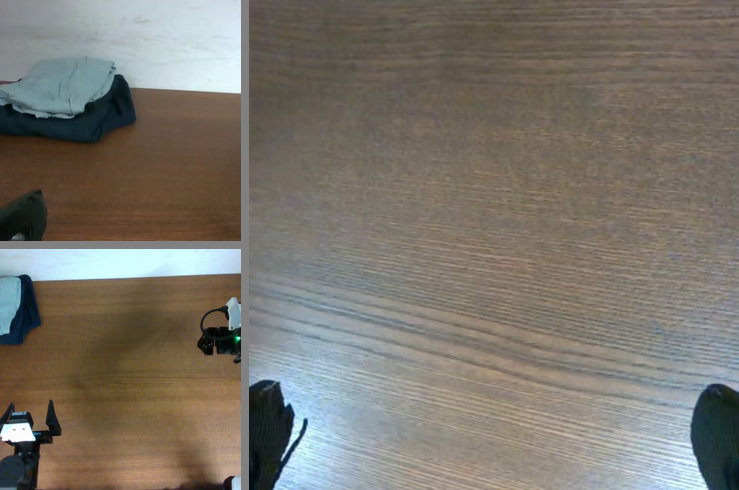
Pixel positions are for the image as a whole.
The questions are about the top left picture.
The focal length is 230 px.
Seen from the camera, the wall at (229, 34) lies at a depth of 51.6 centimetres.
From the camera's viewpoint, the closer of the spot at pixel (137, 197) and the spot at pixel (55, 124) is the spot at pixel (137, 197).
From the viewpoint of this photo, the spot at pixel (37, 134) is 42.4 centimetres away.
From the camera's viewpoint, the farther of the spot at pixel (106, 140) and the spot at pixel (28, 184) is the spot at pixel (106, 140).
